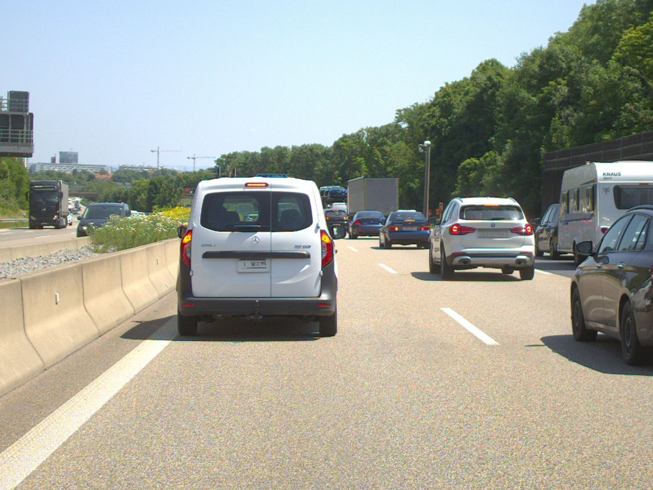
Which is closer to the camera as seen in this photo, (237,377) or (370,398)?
(370,398)

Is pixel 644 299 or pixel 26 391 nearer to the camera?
pixel 26 391

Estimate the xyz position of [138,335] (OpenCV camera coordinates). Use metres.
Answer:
(-2.04, 0.97, 16.75)

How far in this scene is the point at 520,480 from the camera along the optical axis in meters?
8.33

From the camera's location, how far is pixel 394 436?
994 centimetres

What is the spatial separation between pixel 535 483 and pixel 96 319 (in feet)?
29.4

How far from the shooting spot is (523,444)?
9.48 metres

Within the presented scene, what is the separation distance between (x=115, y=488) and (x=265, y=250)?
8.16m

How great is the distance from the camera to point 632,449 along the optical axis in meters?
9.34

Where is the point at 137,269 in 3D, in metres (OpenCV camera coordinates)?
(-2.56, 0.33, 20.90)

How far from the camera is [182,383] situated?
1249cm

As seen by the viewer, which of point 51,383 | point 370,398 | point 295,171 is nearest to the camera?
point 370,398

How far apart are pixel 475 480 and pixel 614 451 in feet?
4.58

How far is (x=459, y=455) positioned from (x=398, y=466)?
0.50 metres

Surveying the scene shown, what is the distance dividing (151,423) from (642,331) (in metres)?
5.53

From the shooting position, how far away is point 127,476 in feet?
27.4

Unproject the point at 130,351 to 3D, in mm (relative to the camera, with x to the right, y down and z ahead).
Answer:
(-1906, 1031, 15075)

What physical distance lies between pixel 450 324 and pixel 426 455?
9318mm

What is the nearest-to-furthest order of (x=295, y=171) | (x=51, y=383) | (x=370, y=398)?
(x=370, y=398)
(x=51, y=383)
(x=295, y=171)

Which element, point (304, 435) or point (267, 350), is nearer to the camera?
point (304, 435)

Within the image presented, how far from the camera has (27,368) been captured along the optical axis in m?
12.4

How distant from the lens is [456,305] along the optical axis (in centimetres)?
2183

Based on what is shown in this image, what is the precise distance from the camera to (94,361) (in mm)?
13997
